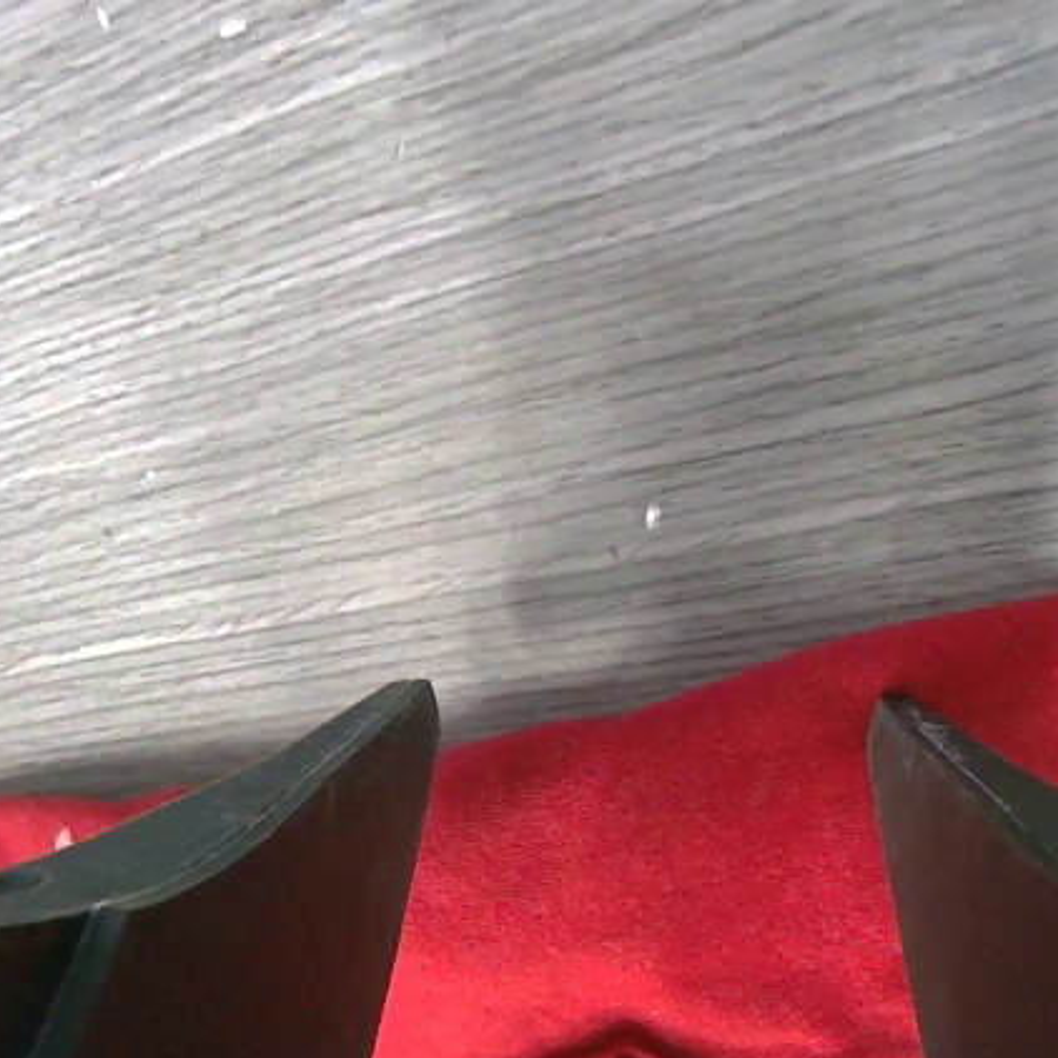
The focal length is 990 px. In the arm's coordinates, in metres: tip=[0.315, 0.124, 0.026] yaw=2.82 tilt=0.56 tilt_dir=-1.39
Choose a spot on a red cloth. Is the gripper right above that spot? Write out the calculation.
Red cloth: pixel (648, 1001)
Where the gripper would land: (667, 687)
Gap right in the image ≈ -0.001 m
Gap up in the image ≈ -0.057 m
Image right, in the arm's axes = (cos(yaw), sin(yaw)) = (cos(2.82), sin(2.82)) = (-0.949, 0.316)
Image up, in the arm's axes = (-sin(yaw), cos(yaw)) = (-0.316, -0.949)
Move = gap right × image right + gap up × image up = -0.001 × (-0.949, 0.316) + (-0.057) × (-0.316, -0.949) = (0.019, 0.054) m
Target = tip + move = (0.315, 0.124) + (0.019, 0.054) = (0.334, 0.178) m
Length of the move = √(0.019² + 0.054²) = 0.057 m
Lined up (within 0.02 m)? 0.057 ≥ 0.02, so no
